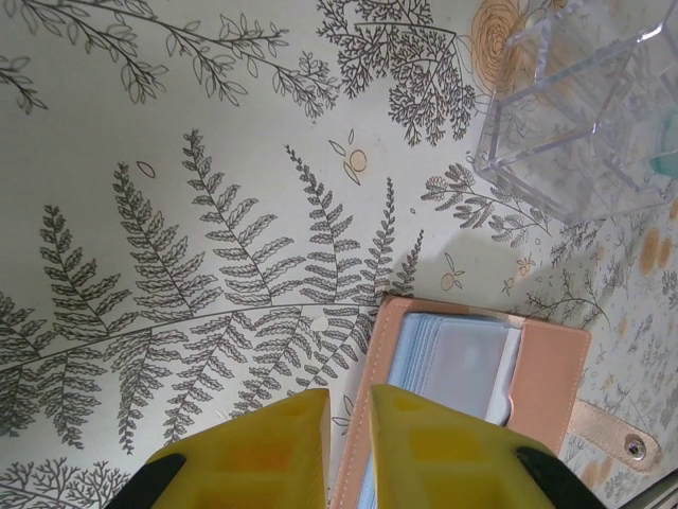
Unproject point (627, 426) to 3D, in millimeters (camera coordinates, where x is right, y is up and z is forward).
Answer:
(151, -91, 216)

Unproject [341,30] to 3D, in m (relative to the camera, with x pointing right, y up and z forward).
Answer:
(0.000, 0.071, 0.129)

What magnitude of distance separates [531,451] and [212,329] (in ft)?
0.296

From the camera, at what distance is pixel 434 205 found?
0.170 metres

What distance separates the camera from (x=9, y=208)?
8.9 cm

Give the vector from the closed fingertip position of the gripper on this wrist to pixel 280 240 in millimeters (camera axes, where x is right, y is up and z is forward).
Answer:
(-21, 39, 36)

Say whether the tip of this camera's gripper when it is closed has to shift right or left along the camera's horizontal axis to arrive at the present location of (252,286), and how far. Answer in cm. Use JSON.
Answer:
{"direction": "left", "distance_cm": 2.9}

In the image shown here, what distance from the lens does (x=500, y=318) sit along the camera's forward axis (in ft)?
0.669

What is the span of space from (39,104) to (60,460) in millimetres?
86

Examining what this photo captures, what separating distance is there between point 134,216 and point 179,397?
0.054 m

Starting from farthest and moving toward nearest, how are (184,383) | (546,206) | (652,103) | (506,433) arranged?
1. (652,103)
2. (546,206)
3. (184,383)
4. (506,433)

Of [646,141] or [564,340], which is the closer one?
[564,340]

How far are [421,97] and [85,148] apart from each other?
11.3cm

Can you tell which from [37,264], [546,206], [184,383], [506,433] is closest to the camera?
[506,433]

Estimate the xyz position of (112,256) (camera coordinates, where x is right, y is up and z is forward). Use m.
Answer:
(-0.057, 0.000, 0.102)

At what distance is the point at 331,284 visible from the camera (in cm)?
14.5

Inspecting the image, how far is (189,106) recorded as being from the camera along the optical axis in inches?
4.21

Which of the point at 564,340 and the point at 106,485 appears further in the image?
the point at 564,340

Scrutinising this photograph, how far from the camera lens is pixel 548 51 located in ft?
0.648

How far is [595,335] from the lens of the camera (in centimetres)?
30.1

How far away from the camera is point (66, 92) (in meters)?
0.091

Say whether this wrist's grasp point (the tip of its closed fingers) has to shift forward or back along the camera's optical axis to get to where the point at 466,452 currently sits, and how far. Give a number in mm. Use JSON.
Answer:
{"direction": "back", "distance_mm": 26}

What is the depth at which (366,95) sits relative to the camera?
0.139 m

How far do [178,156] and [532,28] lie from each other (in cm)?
17.2

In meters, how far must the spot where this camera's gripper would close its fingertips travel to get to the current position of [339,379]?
0.063

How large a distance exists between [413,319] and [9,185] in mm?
130
